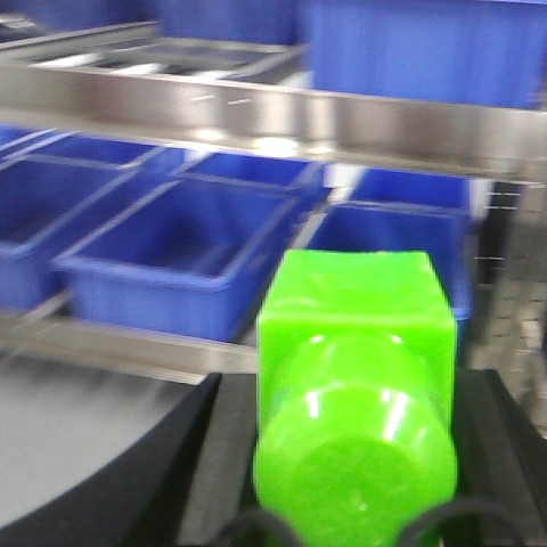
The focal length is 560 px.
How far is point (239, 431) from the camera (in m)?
0.108
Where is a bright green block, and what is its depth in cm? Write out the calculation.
Position in the image: (356, 343)
Edge pixels: (258, 398), (452, 398)
Span in the image = 452 - 258 = 194 px
Real span ≈ 3.6 cm
Depth = focal length · real span / span in the image = 560 · 3.6 / 194 = 10.4 cm
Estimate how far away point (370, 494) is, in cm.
8.9
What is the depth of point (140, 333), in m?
1.188
